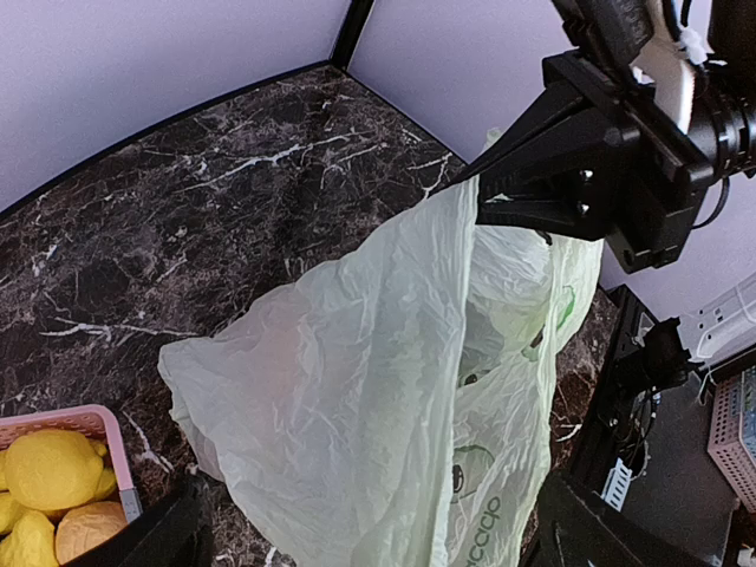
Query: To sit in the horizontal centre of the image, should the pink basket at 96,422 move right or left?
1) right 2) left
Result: 1
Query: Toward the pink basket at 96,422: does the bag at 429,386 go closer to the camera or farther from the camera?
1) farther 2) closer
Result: 1
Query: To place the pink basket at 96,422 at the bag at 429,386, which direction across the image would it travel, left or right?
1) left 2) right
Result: 2
